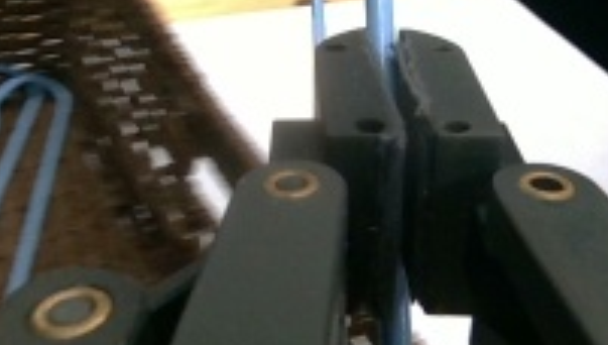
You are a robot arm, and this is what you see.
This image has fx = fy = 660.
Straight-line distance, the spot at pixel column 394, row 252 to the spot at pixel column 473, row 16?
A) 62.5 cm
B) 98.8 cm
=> A
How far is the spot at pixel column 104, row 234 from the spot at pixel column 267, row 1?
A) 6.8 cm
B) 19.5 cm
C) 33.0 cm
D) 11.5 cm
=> C
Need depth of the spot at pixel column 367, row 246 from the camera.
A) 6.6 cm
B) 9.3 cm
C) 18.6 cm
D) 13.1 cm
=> B
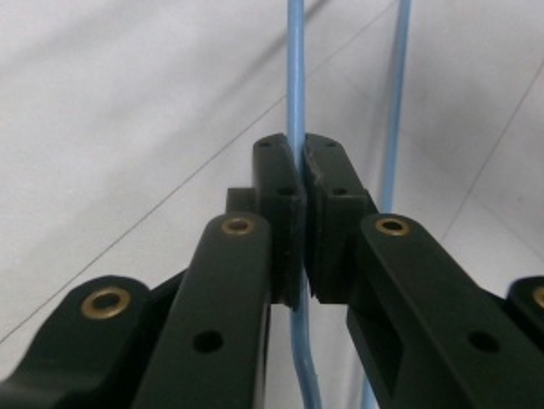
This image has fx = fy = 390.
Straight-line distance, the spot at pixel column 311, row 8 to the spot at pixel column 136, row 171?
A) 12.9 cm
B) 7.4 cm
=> A
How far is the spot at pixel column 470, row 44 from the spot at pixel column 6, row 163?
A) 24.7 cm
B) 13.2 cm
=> A
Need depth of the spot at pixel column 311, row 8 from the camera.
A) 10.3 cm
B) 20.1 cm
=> B
